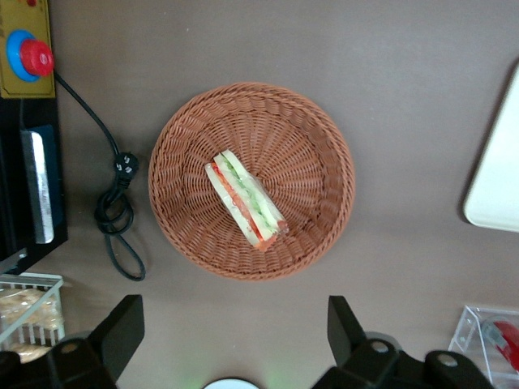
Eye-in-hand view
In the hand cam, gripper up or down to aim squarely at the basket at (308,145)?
Up, in the image.
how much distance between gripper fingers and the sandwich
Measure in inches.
Roughly 10.0 inches.
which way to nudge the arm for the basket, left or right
Right, no doubt.
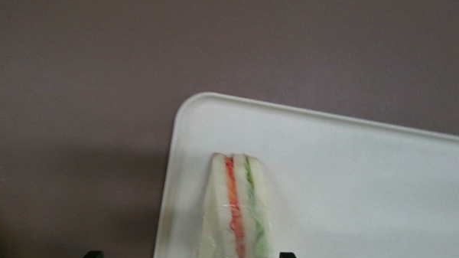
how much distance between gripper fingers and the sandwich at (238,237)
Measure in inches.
Roughly 3.7 inches.
